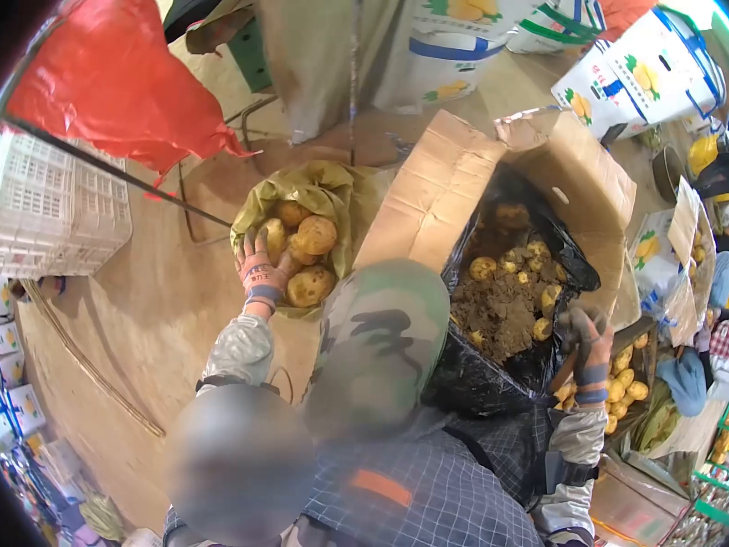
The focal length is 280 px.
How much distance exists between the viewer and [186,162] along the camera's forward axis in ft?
2.505

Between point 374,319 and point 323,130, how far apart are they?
61.1 centimetres

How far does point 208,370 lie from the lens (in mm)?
362

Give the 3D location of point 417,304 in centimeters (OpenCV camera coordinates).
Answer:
(5.4, 3.1, 28.4)

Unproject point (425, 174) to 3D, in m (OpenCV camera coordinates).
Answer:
(0.096, -0.160, 0.425)

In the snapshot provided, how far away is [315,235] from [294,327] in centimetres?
26.9

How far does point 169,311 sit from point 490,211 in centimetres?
97.7

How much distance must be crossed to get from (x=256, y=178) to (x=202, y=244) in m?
0.260

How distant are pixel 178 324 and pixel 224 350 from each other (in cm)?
49.4

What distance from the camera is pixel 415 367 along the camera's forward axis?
0.306m

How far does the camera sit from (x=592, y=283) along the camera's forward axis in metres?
0.502

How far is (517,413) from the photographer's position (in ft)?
1.448

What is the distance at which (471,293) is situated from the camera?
24.96 inches

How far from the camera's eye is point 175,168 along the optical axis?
756 millimetres

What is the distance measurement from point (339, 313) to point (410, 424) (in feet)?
0.678

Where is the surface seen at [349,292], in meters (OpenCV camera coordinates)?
(-0.017, 0.023, 0.335)

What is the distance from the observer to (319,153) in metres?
0.775

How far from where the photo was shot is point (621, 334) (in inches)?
25.26
